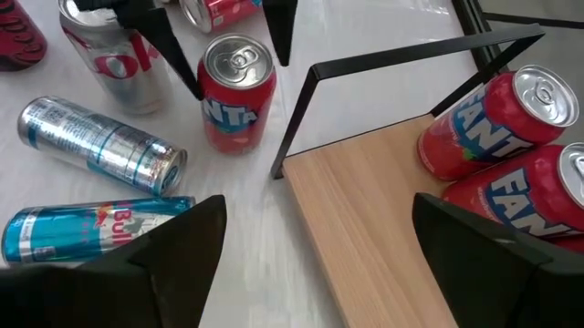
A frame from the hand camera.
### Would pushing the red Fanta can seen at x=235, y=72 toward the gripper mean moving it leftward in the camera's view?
no

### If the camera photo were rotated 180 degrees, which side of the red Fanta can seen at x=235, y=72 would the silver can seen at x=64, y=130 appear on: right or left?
right

